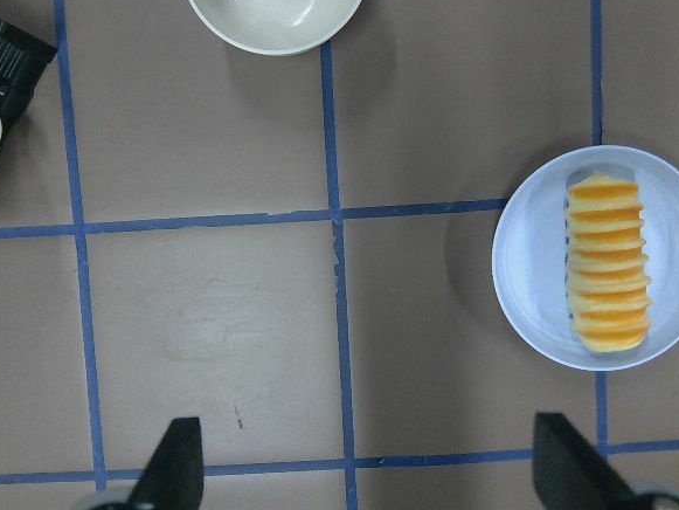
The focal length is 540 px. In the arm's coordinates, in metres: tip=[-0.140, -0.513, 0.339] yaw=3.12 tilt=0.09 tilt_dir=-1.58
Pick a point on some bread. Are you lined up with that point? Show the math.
Bread: pixel (608, 281)
Where the gripper would land: (339, 282)
Offset right in the image ≈ 0.227 m
Offset up in the image ≈ 0.002 m
Image right, in the arm's axes = (cos(yaw), sin(yaw)) = (cos(3.12), sin(3.12)) = (-1.000, 0.022)
Image up, in the arm's axes = (-sin(yaw), cos(yaw)) = (-0.022, -1.000)
Move = offset right · image right + offset up · image up = 0.227 · (-1.000, 0.022) + 0.002 · (-0.022, -1.000) = (-0.227, 0.003) m
Goal = tip + move = (-0.140, -0.513) + (-0.227, 0.003) = (-0.367, -0.510) m
Length of the move = √((-0.227)² + 0.003²) = 0.227 m
Lined up (within 0.02 m)? 0.227 ≥ 0.02, so no
